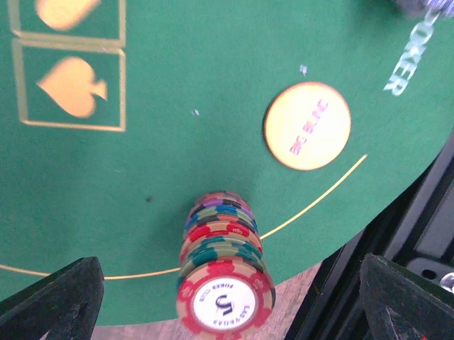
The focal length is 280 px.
In the left-right direction, the orange disc @ (306, 127) is displaced from the claw by 43 millimetres right.
Along where the gripper points, the separation between its tips and the orange disc @ (306, 127) is 82 millimetres.
In my own camera frame, to point at the orange disc @ (306, 127) I have to go up.
